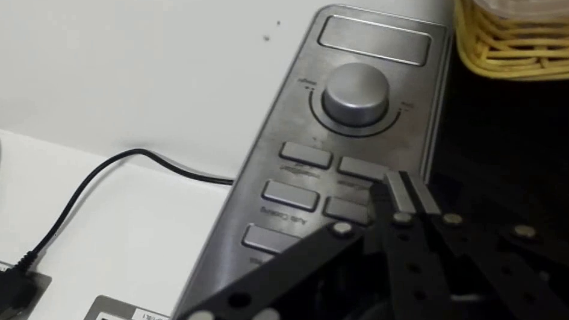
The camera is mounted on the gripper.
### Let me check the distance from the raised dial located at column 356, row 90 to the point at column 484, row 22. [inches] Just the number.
2.6

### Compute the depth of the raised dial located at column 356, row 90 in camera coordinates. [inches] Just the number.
7.6

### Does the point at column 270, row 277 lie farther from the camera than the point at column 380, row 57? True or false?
False

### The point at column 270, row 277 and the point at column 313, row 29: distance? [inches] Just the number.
6.7

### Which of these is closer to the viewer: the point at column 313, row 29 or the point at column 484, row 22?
point at column 484, row 22

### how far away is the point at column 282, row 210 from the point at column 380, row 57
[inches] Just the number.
4.2

